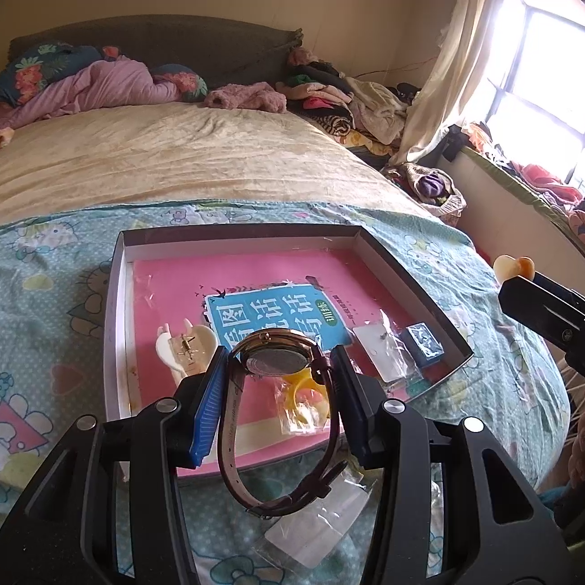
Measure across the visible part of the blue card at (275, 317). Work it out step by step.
Actual size ≈ 12.3 cm
Edge pixels: (208, 317), (339, 317)
Apparent size = 339 - 208 = 131 px
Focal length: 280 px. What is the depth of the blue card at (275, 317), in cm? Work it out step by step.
Depth = focal length × actual size / apparent size = 280 × 12.3 / 131 = 26.3 cm
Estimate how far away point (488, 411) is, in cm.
21.1
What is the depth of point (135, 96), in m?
0.918
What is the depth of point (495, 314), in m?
0.352
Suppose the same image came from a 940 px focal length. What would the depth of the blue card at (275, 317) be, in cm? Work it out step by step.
Depth = focal length × actual size / apparent size = 940 × 12.3 / 131 = 88.3 cm
